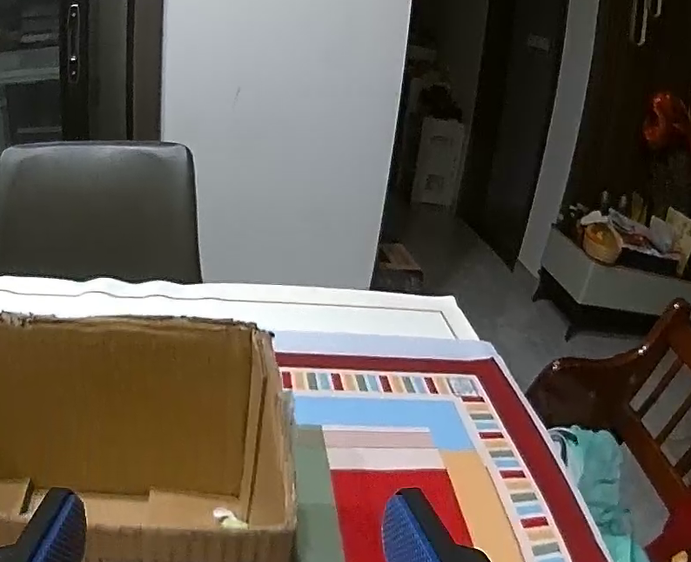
<question>If you measured from the camera, would the spot at pixel (614, 49) or the spot at pixel (429, 187) be closer?
(A) the spot at pixel (429, 187) (B) the spot at pixel (614, 49)</question>
<answer>(B) the spot at pixel (614, 49)</answer>
<question>what is distance of the spot at pixel (540, 121) to the camera
(A) 2.62 meters (B) 1.32 meters (C) 0.67 meters</question>
<answer>(A) 2.62 meters</answer>
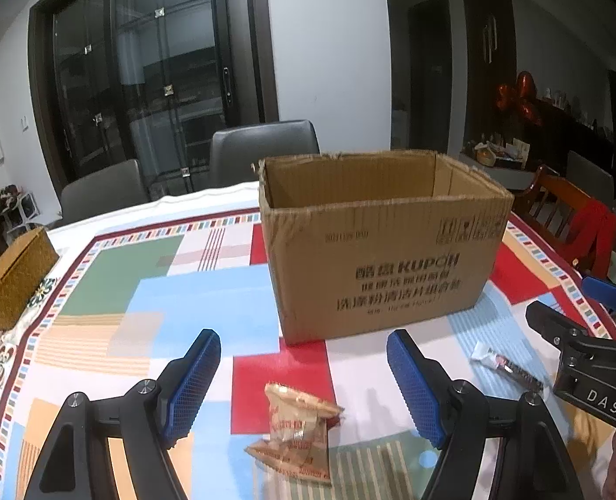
<question>If you measured from the camera, would the spot at pixel (206, 383) or the spot at pixel (345, 401) be closer?
(A) the spot at pixel (206, 383) (B) the spot at pixel (345, 401)</question>
<answer>(A) the spot at pixel (206, 383)</answer>
<question>what is distance of the spot at pixel (362, 71) to the camera
(A) 0.33 meters (B) 0.61 meters (C) 1.12 meters</question>
<answer>(C) 1.12 meters</answer>
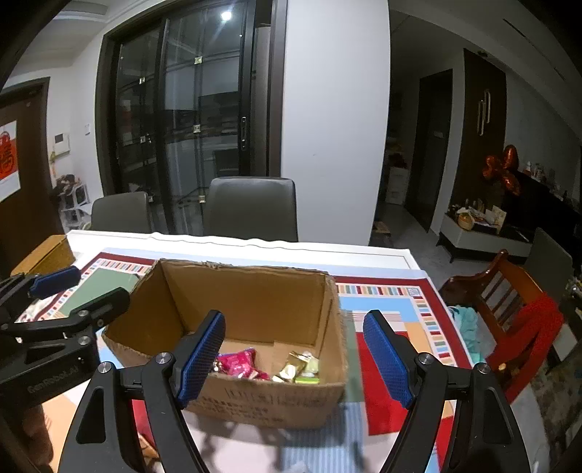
<question>If you measured from the camera, would the spot at pixel (451, 252) or the spot at pixel (341, 208) be closer?
(A) the spot at pixel (341, 208) (B) the spot at pixel (451, 252)</question>
<answer>(A) the spot at pixel (341, 208)</answer>
<question>what is distance of the spot at pixel (244, 333) to the camera
(A) 0.32 meters (B) 0.48 meters (C) 0.22 meters</question>
<answer>(A) 0.32 meters</answer>
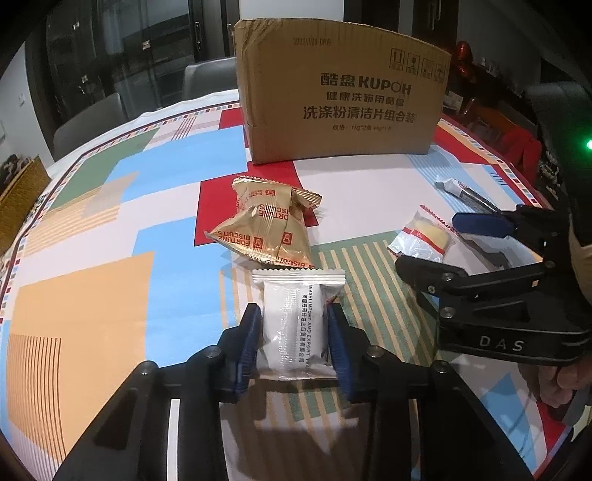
<question>If you measured from the camera, would the spot at pixel (331, 154) or the spot at pixel (424, 360) be closer?
(A) the spot at pixel (424, 360) (B) the spot at pixel (331, 154)</question>
<answer>(A) the spot at pixel (424, 360)</answer>
<question>what is distance of the spot at pixel (144, 256) to the camera
(A) 0.11 meters (B) 0.07 meters (C) 0.15 meters (D) 0.05 meters</question>
<answer>(C) 0.15 meters</answer>
